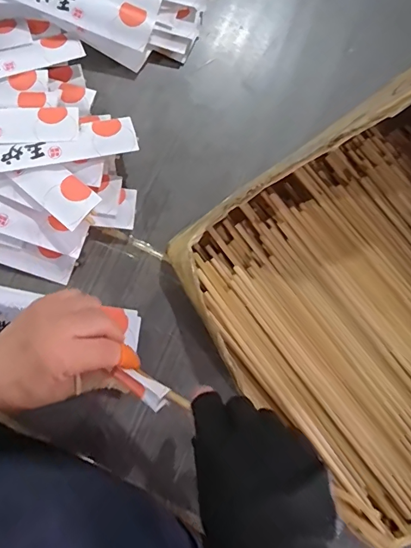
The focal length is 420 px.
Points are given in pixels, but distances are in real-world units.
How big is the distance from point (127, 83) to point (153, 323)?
0.268 meters

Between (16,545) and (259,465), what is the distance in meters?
0.153

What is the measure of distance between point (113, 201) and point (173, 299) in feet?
0.390

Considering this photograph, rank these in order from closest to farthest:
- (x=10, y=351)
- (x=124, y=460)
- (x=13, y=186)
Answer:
(x=10, y=351), (x=13, y=186), (x=124, y=460)

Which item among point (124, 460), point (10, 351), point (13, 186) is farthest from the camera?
point (124, 460)

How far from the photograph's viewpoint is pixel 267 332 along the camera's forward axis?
42.2 cm

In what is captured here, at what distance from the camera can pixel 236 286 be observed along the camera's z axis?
418 mm

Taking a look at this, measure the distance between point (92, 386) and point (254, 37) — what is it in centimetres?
42.6

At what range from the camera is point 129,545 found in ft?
1.034

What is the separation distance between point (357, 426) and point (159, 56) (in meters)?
0.423

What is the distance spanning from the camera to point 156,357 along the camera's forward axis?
1.430ft

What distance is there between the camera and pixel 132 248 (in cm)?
44.0

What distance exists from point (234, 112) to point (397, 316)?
0.846ft

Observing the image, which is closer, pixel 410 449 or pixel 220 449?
pixel 220 449

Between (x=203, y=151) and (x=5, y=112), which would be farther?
(x=203, y=151)

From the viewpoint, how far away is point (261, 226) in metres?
0.419

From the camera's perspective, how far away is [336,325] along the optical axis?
1.404 ft

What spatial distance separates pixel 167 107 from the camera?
1.472 feet

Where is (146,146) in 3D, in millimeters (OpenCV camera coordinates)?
(-66, -144, 447)

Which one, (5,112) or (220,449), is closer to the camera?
(220,449)

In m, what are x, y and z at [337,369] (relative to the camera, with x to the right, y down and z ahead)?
(0.114, 0.078, 0.431)

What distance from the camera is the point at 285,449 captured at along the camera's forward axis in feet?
1.052

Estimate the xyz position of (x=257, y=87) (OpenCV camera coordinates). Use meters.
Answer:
(0.061, -0.220, 0.470)
